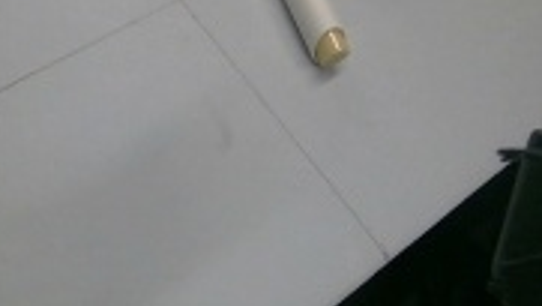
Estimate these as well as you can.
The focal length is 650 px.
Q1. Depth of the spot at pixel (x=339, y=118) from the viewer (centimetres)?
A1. 22.2 cm.

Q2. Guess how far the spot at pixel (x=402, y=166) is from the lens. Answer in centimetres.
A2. 22.3 cm.

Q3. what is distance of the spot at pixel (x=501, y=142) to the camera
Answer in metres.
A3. 0.244 m.

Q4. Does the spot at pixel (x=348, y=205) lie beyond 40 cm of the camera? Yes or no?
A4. No.

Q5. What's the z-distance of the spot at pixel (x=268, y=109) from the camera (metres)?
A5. 0.213 m.

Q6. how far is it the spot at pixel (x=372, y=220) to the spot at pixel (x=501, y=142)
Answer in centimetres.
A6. 6.3 cm.

